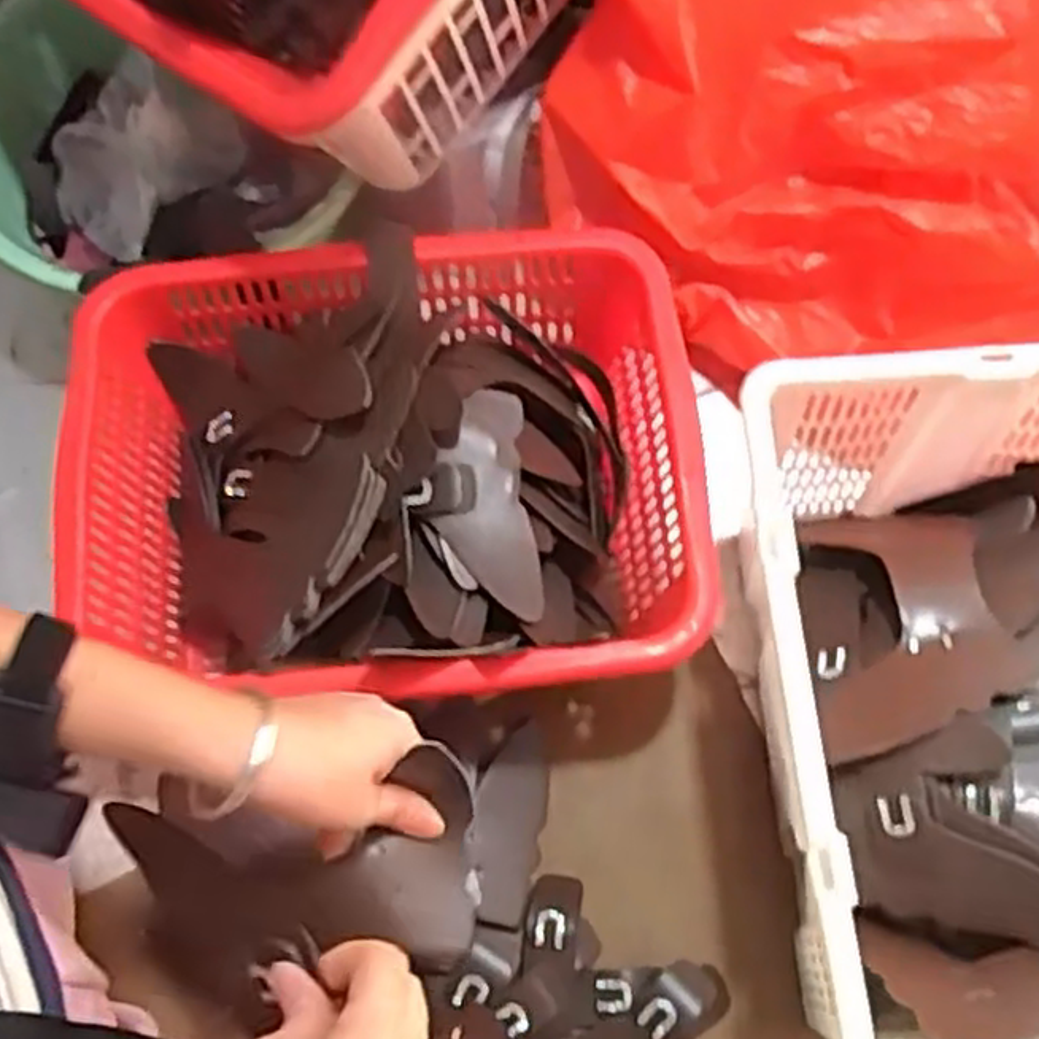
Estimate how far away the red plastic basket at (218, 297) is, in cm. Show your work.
Edge pixels: (55, 466), (706, 466)
Real size ≈ 42.9 cm
Size in the image = 706 − 55 = 651 px
Focal length ≈ 1070 px
Distance from the camera = focal length × real size ÷ size in the image = 1070 × 42.9 ÷ 651 = 70.5 cm
